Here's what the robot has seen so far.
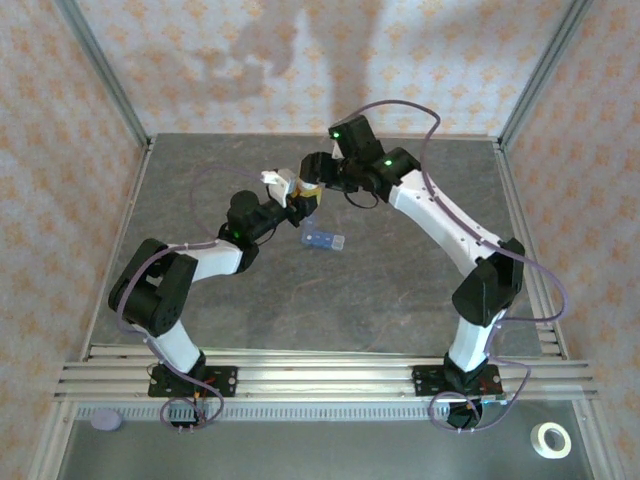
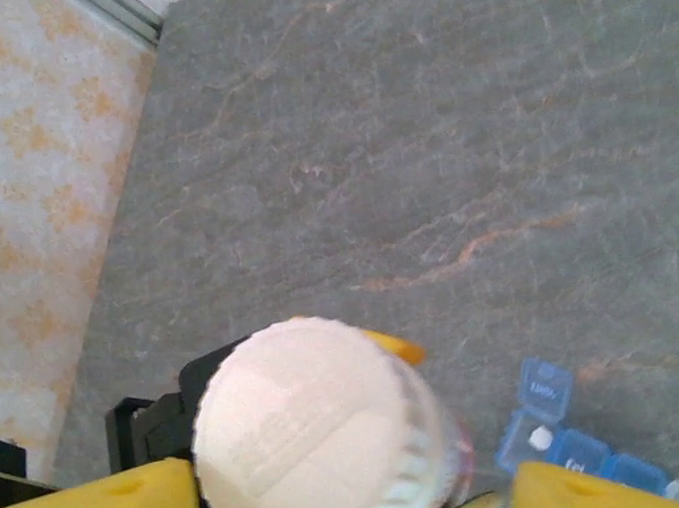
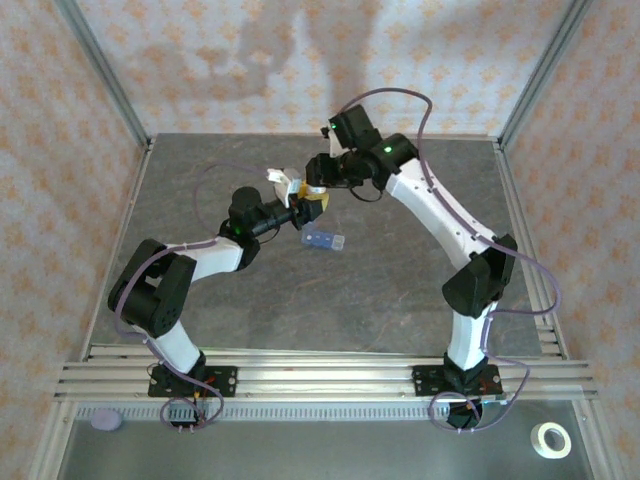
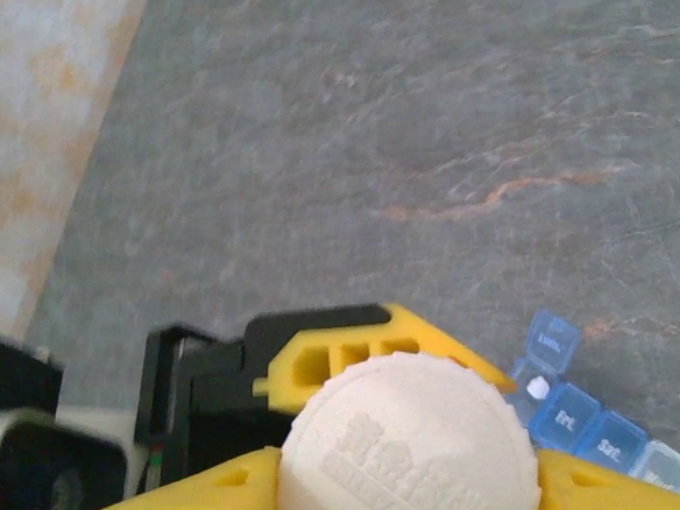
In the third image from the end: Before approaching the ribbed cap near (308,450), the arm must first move 0.01m to the left and 0.01m up.
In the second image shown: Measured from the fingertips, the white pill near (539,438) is 0.25m away.
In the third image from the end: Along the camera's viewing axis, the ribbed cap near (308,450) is 0.09m out.
